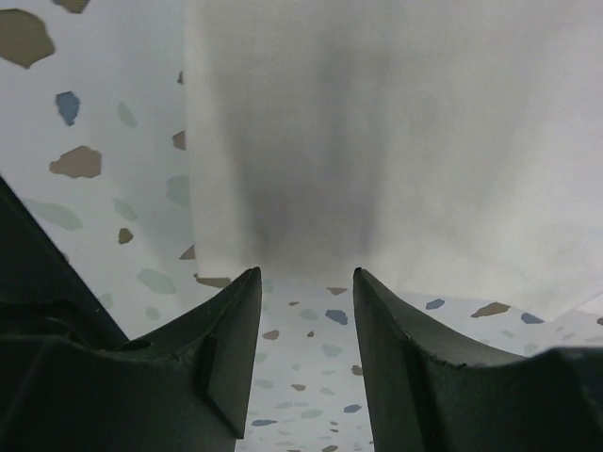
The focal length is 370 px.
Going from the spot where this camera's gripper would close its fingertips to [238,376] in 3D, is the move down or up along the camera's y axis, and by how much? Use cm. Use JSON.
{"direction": "down", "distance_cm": 2.3}

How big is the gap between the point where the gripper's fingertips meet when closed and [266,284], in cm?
3.3

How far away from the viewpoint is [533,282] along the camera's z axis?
6.90 inches

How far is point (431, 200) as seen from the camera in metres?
0.141

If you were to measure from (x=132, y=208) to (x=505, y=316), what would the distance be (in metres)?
0.187

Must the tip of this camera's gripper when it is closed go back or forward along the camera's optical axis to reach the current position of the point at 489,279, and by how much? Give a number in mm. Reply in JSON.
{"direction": "forward", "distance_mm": 24}

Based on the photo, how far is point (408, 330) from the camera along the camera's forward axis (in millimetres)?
87

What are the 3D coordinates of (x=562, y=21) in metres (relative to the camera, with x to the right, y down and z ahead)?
(0.069, -0.057, 0.099)

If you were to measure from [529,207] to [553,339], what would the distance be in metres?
0.111

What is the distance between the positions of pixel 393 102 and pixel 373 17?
0.083 feet

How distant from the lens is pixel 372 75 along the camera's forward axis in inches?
4.30

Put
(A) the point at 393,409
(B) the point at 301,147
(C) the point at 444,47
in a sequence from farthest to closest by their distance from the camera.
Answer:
1. (B) the point at 301,147
2. (C) the point at 444,47
3. (A) the point at 393,409

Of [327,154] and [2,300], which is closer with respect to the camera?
[327,154]

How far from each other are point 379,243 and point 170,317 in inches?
4.58

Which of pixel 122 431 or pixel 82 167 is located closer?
pixel 122 431

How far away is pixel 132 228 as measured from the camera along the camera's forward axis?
0.150 meters

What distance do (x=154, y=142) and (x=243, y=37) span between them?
4.7 cm

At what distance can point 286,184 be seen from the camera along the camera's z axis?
136 millimetres

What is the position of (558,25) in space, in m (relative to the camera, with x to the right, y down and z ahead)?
(0.068, -0.056, 0.100)

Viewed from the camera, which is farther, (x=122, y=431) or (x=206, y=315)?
(x=206, y=315)

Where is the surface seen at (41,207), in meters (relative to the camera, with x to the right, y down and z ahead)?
(-0.104, -0.009, 0.143)

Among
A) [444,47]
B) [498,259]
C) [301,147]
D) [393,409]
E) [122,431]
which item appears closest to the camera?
[122,431]

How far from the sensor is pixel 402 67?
108mm

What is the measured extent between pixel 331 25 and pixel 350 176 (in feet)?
0.165

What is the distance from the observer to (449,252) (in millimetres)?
161

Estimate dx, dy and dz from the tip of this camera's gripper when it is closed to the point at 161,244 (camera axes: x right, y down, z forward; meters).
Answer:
(-0.061, -0.013, 0.008)

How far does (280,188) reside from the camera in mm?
137
